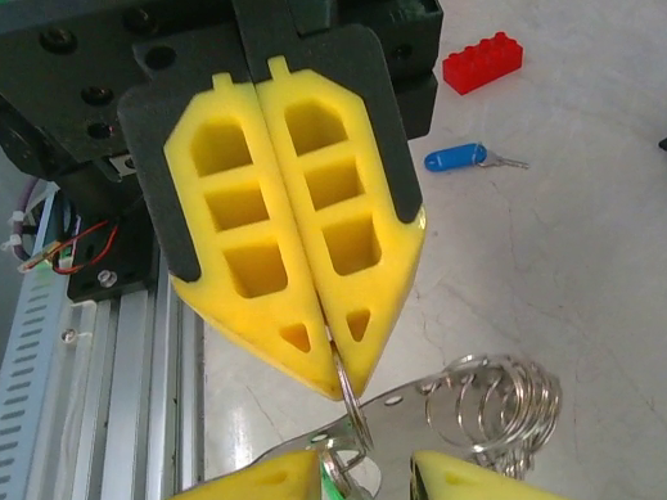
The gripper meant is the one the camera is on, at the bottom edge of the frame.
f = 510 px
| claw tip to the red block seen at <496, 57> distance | 43 centimeters |
